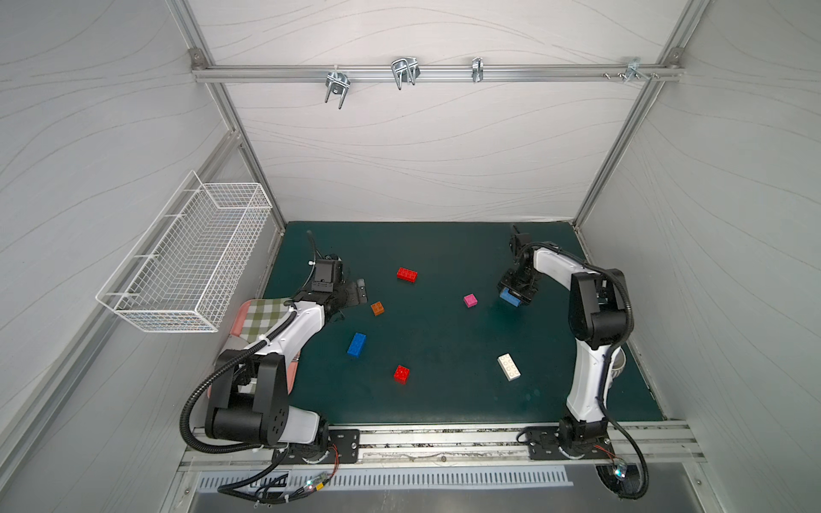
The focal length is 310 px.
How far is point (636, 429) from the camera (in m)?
0.80
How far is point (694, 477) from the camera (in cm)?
72.0
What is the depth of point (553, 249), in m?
0.73
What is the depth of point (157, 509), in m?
0.67
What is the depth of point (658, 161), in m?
0.88
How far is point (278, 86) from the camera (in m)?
0.87
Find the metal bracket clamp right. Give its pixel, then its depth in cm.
(633, 69), 78.5 cm
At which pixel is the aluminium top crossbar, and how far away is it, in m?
(198, 72), 0.779 m
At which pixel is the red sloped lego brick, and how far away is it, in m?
(409, 275), 1.068 m
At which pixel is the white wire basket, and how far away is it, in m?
(174, 278), 0.678 m
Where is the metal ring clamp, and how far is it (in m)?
(477, 72), 0.799 m
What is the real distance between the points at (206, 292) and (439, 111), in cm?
75.2
